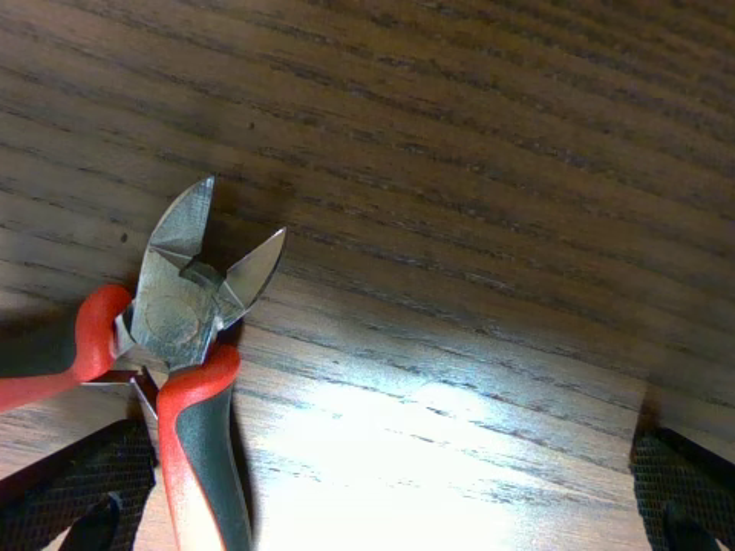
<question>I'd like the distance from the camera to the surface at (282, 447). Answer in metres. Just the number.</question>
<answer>0.098</answer>
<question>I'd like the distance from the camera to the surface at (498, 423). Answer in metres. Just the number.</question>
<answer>0.093</answer>
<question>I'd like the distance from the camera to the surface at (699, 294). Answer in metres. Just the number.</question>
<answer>0.080</answer>
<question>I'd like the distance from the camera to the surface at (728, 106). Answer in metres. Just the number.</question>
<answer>0.069</answer>
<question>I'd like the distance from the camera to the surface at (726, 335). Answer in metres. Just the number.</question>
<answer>0.083</answer>
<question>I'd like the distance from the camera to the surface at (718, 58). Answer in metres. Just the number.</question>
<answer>0.067</answer>
